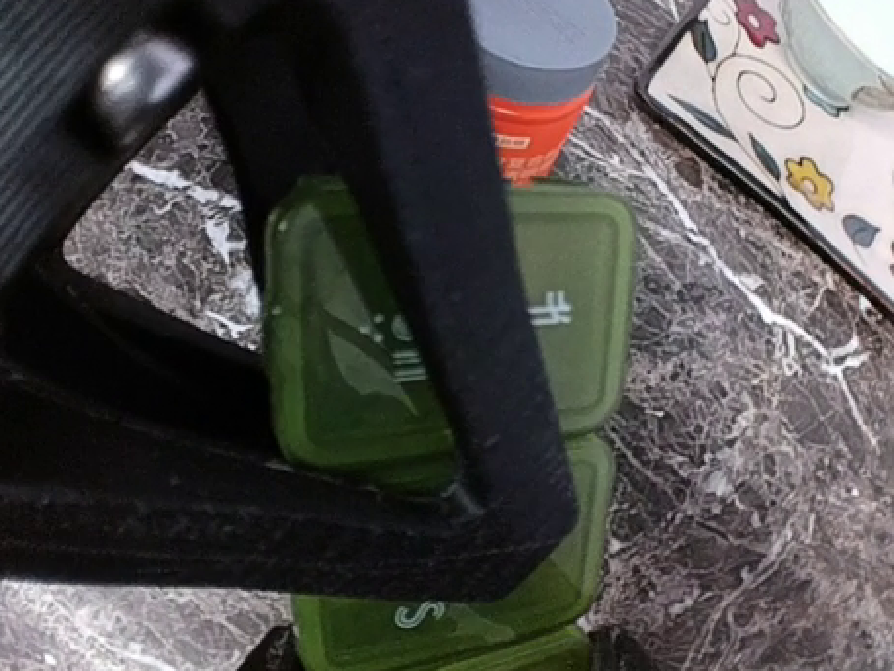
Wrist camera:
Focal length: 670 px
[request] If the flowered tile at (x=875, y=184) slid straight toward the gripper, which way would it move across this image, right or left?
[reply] left
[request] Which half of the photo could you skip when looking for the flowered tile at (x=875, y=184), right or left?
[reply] left
